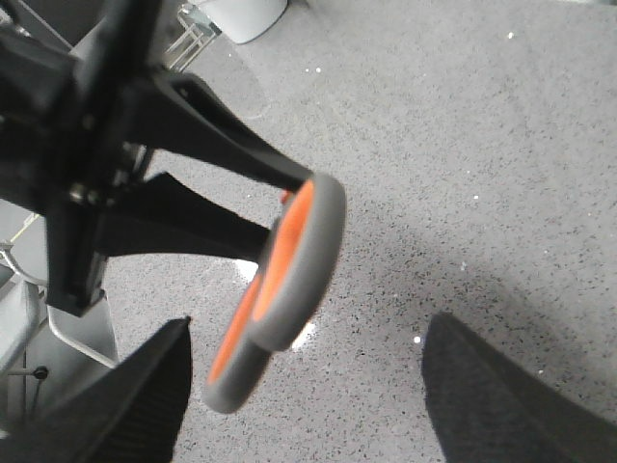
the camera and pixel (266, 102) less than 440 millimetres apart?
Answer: No
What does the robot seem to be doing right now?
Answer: It seems to be gripping a small item and holding it over a surface.
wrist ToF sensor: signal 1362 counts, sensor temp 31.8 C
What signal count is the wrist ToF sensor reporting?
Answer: The wrist ToF sensor is reporting a signal of 1362 counts.
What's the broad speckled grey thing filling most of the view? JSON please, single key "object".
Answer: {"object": "countertop"}
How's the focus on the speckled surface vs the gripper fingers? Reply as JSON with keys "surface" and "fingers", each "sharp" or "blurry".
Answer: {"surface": "sharp", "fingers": "blurry"}
